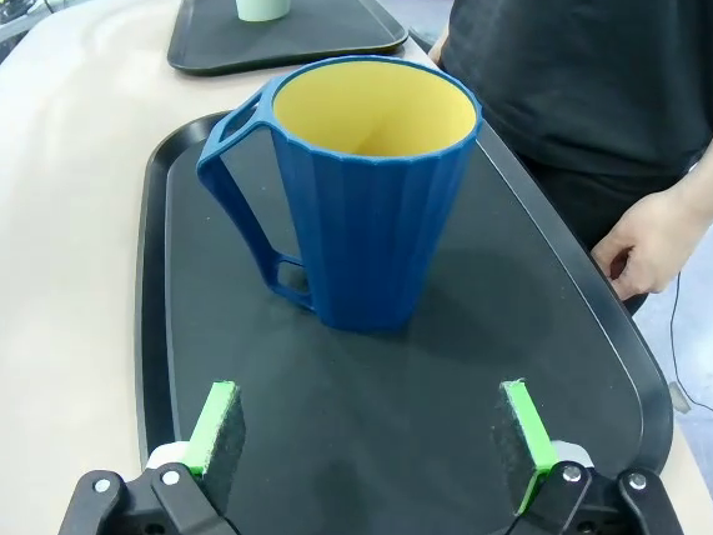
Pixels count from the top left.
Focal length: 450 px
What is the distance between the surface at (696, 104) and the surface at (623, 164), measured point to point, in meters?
About 0.095 m, straight-line.
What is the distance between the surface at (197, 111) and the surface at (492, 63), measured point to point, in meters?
About 0.279 m, straight-line.
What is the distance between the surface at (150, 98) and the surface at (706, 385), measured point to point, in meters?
About 1.575 m, straight-line.
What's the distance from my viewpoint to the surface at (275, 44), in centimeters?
Somewhere near 46.3 cm.
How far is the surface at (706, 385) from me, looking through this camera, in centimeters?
The depth is 108.7 cm.
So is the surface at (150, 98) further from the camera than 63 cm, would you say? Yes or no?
No.
